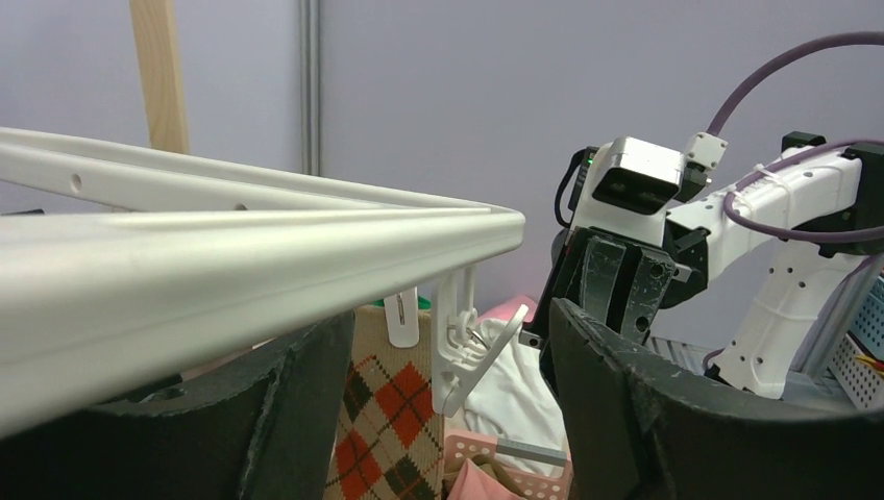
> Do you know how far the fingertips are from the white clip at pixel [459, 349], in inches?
0.6 inches
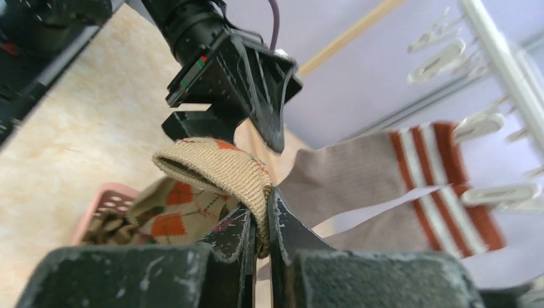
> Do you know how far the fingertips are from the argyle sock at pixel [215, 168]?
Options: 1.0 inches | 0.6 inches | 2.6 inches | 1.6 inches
1.6 inches
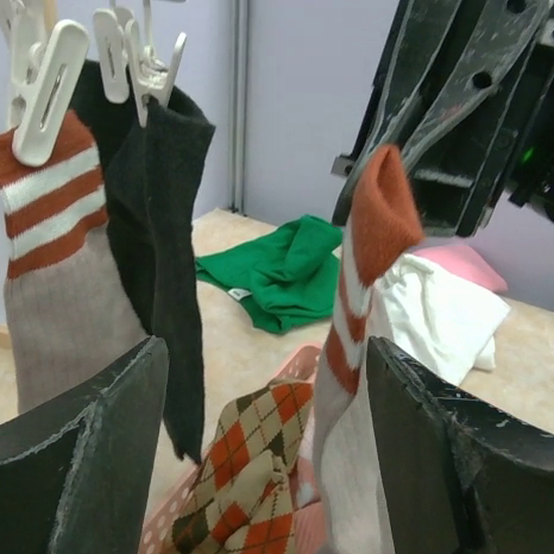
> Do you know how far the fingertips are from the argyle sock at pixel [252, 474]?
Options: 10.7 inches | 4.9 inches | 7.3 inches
10.7 inches
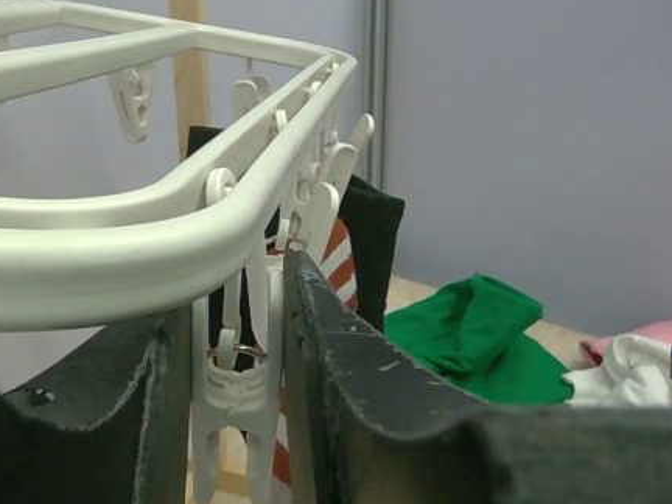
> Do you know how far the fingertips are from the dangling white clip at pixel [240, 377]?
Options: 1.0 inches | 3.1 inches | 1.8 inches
1.0 inches
